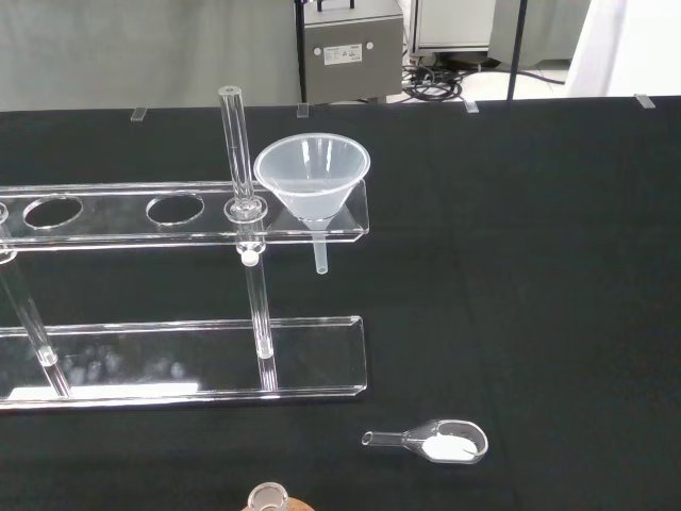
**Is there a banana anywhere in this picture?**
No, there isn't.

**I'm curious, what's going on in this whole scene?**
A clear rack with round holes stands on a black-covered table, with a translucent funnel at its right end. A small clear scoop holding something white lies nearby, and the top of a clear glass-like object with a brown base peeks in at the bottom edge. Behind the table there are a grey box, some tangled black cables and pale surfaces.

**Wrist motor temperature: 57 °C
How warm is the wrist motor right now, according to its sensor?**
57 °C

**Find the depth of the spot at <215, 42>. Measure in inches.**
62.8in

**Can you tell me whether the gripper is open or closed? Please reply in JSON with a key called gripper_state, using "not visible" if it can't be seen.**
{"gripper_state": "not visible"}

